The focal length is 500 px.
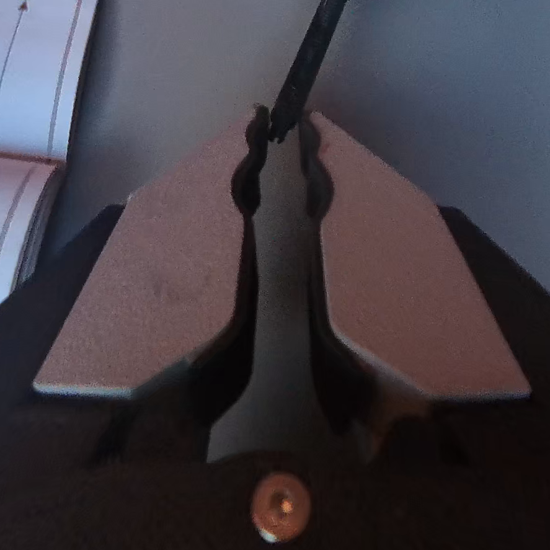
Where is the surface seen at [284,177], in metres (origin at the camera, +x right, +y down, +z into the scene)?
(0.003, -0.034, 0.166)

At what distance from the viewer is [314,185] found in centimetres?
10.5

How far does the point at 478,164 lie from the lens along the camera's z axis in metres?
0.182

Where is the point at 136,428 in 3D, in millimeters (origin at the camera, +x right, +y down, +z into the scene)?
(-17, 17, 66)

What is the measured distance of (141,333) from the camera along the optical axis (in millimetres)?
76

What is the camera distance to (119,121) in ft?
0.511

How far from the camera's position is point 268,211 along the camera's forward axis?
0.536ft

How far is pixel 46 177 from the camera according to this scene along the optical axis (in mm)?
133

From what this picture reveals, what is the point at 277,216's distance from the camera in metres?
0.164

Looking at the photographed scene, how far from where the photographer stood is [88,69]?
15.5 centimetres

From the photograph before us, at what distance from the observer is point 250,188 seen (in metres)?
0.110

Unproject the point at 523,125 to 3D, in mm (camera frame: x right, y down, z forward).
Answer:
(99, -60, 189)
